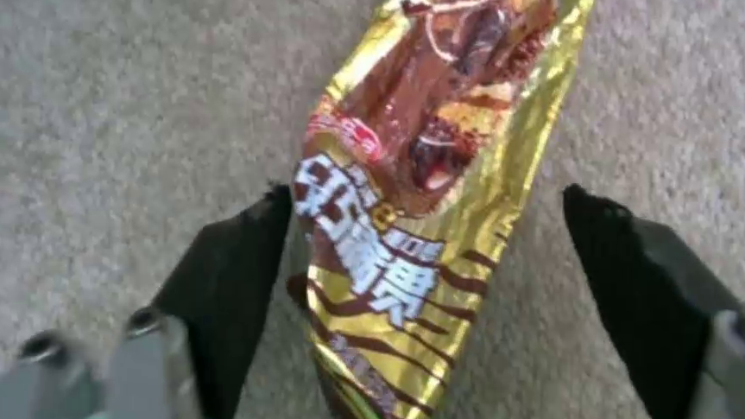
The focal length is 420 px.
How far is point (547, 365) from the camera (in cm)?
13.5
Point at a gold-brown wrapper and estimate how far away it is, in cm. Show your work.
Pixel: (432, 123)
Edge pixels: (311, 120), (524, 201)
Span in the image = sqrt((524 - 311)**2 + (201 - 120)**2) = 228 px
Real span ~ 7.1 cm
Distance = focal length * real span / span in the image = 420 * 7.1 / 228 = 13.1 cm
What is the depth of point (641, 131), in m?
0.162
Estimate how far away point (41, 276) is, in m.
0.127
